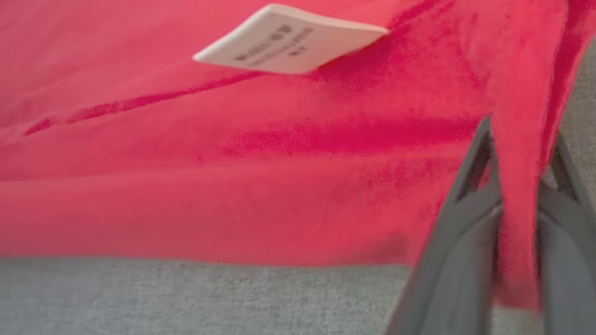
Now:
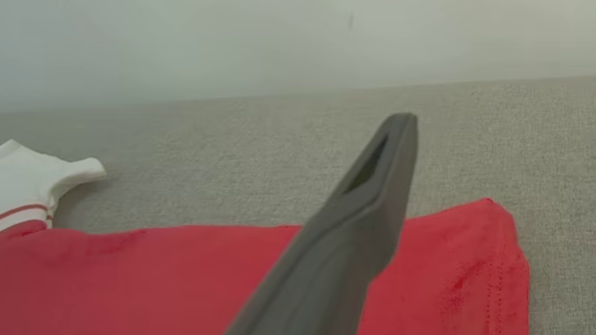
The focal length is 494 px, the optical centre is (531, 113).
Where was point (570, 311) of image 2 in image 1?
out of view
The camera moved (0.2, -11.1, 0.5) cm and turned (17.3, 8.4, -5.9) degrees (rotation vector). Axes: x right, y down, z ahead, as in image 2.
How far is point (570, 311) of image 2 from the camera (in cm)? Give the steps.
Match in image 1: out of view, so can't triangulate
Estimated depth ≈ 21.9 cm
